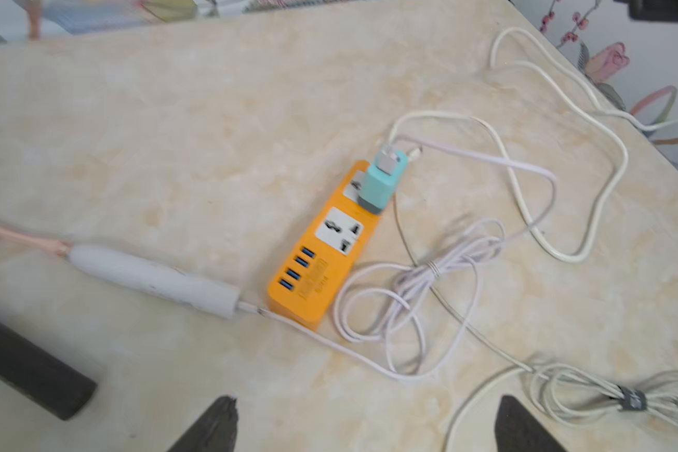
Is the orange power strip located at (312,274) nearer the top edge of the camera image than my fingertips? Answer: Yes
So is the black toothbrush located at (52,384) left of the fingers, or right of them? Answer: left
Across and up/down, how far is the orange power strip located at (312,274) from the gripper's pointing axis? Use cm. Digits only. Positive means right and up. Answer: [-4.5, -7.8]
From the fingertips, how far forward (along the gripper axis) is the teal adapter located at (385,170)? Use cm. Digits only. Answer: 21.4
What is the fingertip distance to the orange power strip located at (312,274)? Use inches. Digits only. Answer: 7.7
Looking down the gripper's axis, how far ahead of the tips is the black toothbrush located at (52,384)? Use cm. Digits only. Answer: 9.5
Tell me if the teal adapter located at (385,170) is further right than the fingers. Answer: Yes
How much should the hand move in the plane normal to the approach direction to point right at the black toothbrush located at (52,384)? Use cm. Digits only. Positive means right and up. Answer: [-20.5, -10.4]
